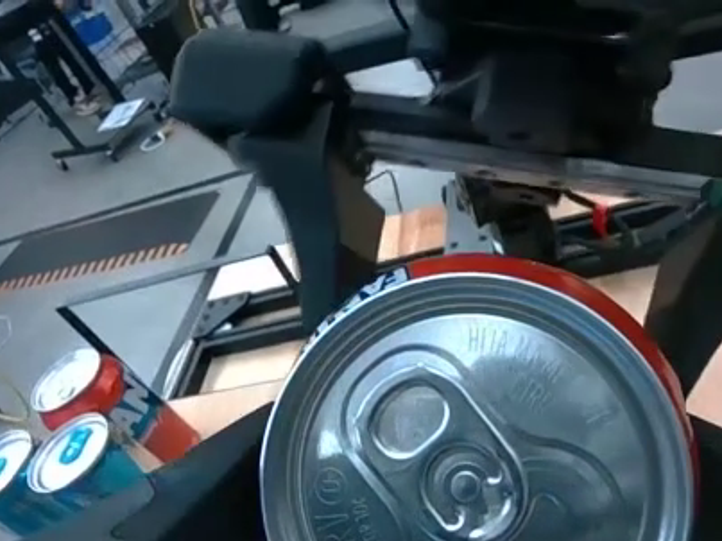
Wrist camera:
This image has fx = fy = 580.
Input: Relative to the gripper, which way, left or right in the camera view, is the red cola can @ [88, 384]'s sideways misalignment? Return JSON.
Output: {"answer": "left"}
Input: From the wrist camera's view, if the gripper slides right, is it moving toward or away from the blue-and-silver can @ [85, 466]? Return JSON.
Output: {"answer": "away from"}
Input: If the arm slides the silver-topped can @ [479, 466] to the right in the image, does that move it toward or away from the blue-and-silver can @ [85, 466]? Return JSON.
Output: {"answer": "away from"}
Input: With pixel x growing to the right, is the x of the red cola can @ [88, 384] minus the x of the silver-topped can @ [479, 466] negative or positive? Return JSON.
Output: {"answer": "negative"}
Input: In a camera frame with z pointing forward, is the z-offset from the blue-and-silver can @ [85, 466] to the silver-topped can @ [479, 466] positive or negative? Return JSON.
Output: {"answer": "negative"}
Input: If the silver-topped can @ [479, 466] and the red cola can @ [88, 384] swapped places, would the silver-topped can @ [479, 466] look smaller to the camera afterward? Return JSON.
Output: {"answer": "yes"}
